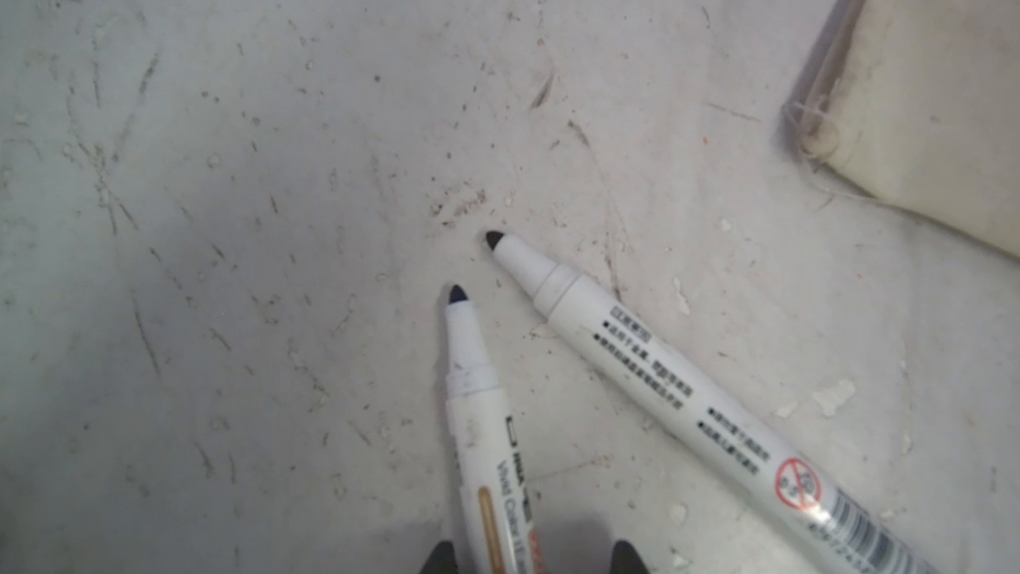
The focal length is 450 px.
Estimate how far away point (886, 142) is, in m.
0.104
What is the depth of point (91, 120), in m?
0.121
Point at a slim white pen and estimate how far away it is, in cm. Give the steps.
Location: (874, 565)
Edges: (724, 475), (767, 425)
Span in the image = √((767 - 724)² + (475 - 425)²) = 66 px
Actual span ≈ 1.3 cm
Depth = focal length × actual span / span in the image = 450 × 1.3 / 66 = 8.9 cm
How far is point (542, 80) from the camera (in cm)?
11.7
